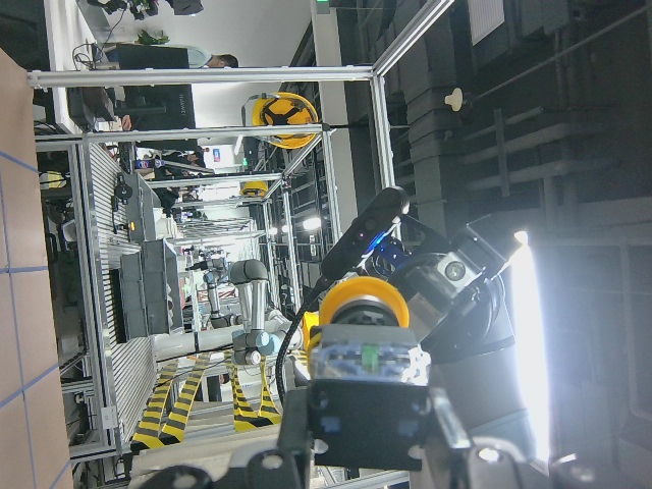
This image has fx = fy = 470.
camera proximity point (322, 386) vs point (483, 300)	point (322, 386)
camera depth of point (59, 61)	69 in
direct distance point (322, 386)–point (462, 352)	12 in
sensor-to-point (402, 358) distance	6 in
true distance point (483, 300) to point (59, 61)	76 in
